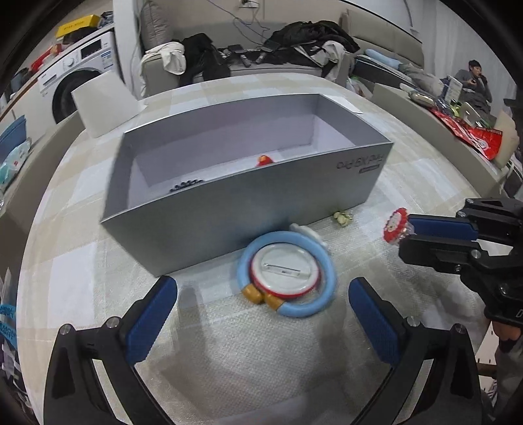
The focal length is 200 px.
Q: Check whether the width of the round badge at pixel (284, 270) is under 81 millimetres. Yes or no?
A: yes
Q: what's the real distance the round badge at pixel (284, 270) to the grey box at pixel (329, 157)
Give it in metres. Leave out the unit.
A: 0.070
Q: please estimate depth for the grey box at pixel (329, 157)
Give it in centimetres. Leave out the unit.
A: 9.9
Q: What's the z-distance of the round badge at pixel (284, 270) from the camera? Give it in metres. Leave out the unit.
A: 0.117
